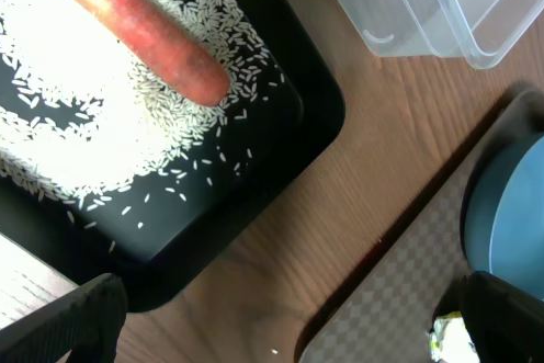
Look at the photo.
quick check: the pale blue bowl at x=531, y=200 left or right of the tool tip Confirmed: right.
Give the horizontal offset in the image from the fingertips to the black tray at x=156, y=264. [m] No need to be exact. Should be 0.09 meters to the left.
How far sideways must you move the gripper to be aligned with the carrot (m)? No need to be exact. Approximately 0.08 meters to the left.
How far ahead, along the approach direction, is the pale blue bowl from the gripper fingers (m)? No need to be exact. Estimated 0.30 meters.
What distance along the pointing axis separates the jaws from the carrot (m)? No need to be exact. Roughly 0.12 meters.
